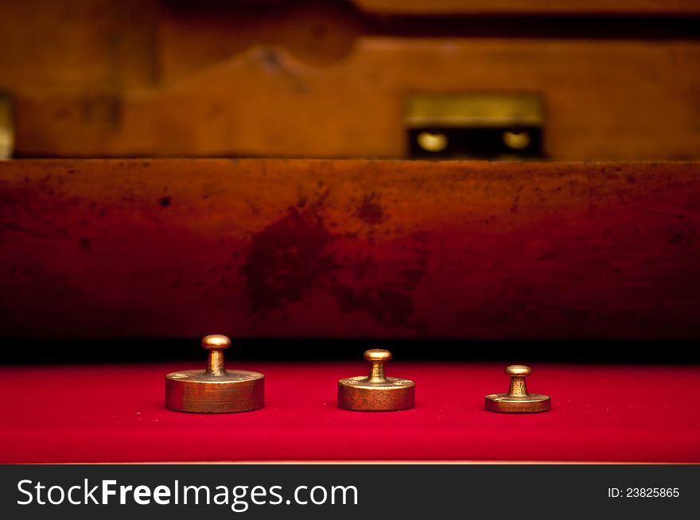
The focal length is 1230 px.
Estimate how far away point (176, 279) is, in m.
0.328
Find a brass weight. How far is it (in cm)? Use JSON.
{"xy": [215, 385], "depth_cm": 27.3}
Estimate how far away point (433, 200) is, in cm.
32.8
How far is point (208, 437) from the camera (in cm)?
25.5
